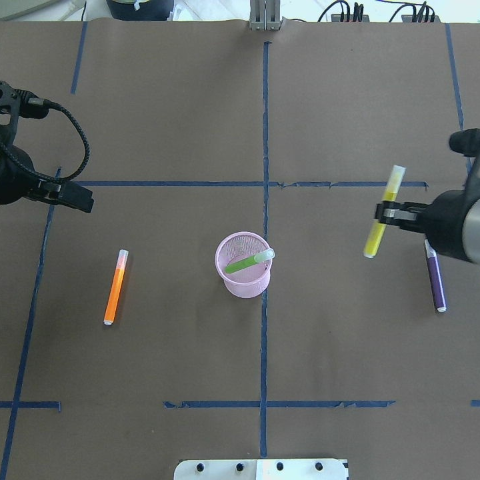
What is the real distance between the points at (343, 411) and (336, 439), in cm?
4.5
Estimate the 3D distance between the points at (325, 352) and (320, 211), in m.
0.262
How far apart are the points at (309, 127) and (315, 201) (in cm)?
16.3
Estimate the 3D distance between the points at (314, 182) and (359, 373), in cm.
36.1
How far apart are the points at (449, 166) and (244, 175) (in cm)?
40.3
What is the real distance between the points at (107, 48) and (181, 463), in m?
0.834
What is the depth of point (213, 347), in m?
0.789
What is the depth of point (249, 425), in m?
0.742
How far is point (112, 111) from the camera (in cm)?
95.1
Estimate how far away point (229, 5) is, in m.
1.197
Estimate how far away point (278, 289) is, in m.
0.827
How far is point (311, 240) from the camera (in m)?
0.857
